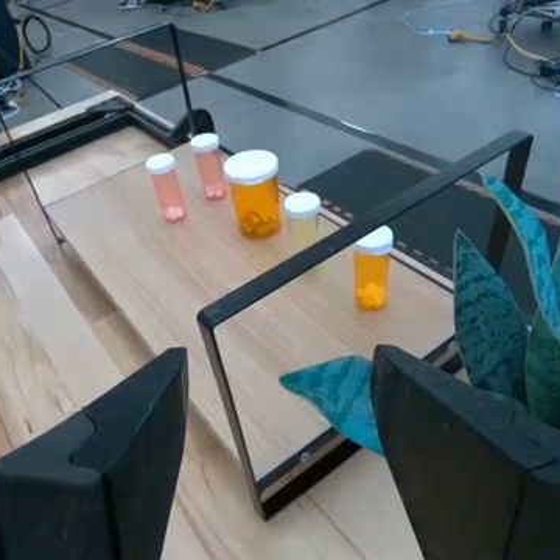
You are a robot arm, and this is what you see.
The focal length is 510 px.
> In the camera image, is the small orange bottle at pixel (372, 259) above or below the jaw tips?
above
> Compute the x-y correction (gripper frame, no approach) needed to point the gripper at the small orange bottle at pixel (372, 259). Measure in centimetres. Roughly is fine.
right by 8, then down by 5
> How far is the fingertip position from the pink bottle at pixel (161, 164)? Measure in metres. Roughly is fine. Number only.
0.37
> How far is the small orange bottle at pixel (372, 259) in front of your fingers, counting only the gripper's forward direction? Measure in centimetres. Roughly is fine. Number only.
23
